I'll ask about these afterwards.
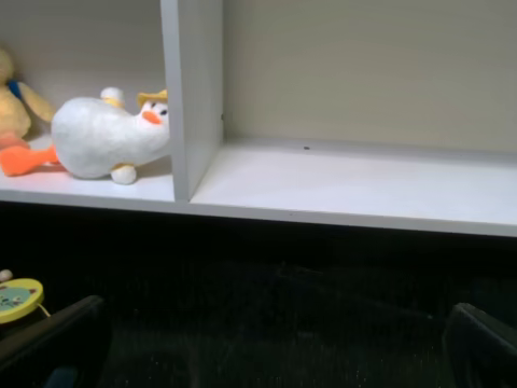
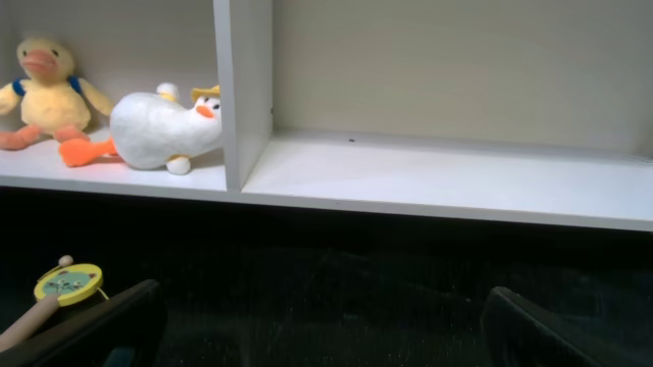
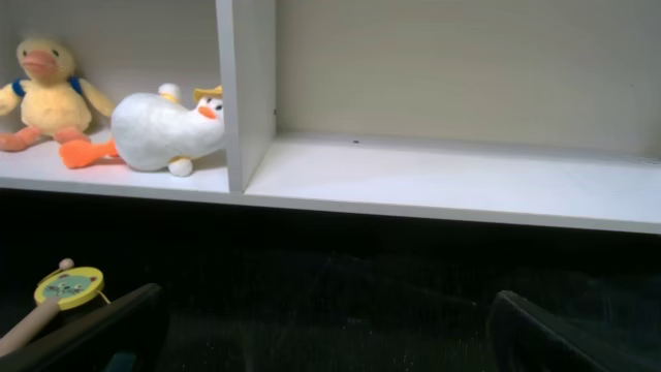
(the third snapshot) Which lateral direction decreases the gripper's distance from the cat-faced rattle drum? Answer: Left.
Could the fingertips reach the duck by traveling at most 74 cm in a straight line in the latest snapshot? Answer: Yes.
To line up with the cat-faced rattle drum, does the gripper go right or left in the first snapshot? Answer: Left.
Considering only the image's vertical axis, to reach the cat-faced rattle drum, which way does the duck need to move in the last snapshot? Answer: Down.
